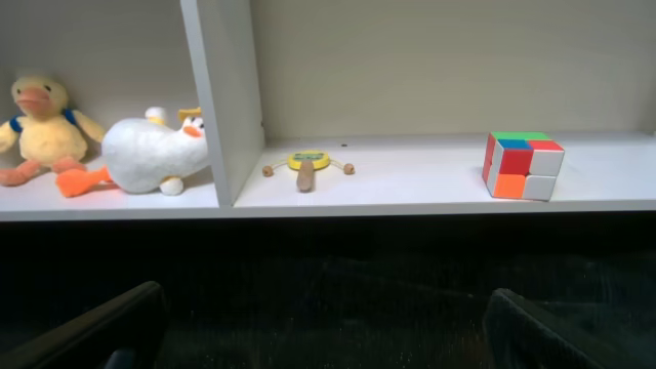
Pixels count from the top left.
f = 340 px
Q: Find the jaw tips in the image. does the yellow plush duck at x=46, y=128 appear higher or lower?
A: Higher
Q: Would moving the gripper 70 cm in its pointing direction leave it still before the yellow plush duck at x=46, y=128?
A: No
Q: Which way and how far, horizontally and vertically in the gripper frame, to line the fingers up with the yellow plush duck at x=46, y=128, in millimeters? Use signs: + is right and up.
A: [-332, -50]
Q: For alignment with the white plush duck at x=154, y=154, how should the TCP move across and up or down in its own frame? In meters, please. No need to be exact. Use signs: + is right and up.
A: [-0.17, -0.05]
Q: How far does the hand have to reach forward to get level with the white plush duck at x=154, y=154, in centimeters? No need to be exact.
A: 22
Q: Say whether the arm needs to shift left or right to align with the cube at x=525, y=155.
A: right
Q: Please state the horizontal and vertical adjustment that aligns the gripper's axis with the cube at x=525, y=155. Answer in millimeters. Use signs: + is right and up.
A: [165, -36]
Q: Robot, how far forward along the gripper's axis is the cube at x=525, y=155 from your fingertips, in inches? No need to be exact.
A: 8
